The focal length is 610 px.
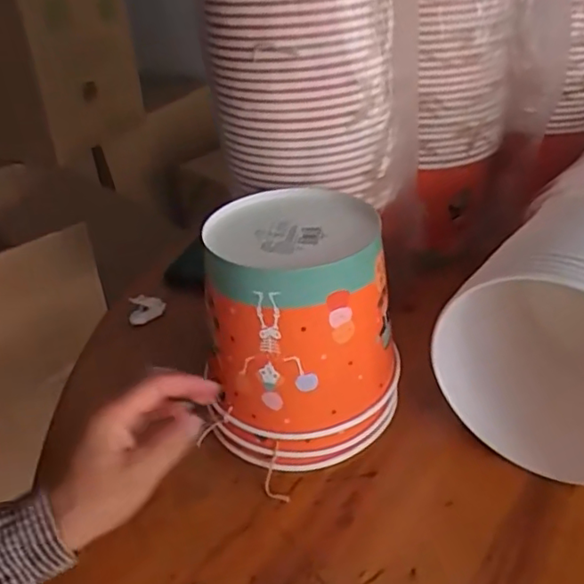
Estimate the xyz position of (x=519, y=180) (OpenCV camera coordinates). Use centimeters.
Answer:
(25.3, -12.4, 67.3)

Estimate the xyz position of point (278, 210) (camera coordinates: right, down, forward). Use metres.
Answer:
(-0.011, -0.063, 0.472)

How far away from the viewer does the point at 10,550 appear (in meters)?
0.353

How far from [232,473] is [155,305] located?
0.815ft

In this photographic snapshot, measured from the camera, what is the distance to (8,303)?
2.453ft

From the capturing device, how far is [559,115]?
0.646m

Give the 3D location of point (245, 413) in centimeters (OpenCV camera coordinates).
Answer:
(-3.5, 9.1, 45.6)

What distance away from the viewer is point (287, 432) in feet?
1.463

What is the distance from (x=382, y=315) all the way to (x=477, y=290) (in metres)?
0.073

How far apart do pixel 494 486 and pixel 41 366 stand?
60.4cm

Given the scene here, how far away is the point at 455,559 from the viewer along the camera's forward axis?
39.6cm

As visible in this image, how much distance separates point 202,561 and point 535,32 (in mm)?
502

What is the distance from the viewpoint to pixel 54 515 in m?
0.362

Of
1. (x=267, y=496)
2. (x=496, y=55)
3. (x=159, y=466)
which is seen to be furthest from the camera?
(x=496, y=55)

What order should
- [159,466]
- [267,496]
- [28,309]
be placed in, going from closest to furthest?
1. [159,466]
2. [267,496]
3. [28,309]

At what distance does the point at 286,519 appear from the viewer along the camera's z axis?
1.411 ft

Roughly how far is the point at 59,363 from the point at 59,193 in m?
0.454

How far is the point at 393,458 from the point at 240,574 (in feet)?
0.481

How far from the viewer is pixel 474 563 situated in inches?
15.41

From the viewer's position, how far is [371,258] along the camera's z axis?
1.340 feet

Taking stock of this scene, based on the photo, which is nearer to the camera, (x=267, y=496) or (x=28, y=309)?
(x=267, y=496)

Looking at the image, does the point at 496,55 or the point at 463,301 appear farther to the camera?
the point at 496,55
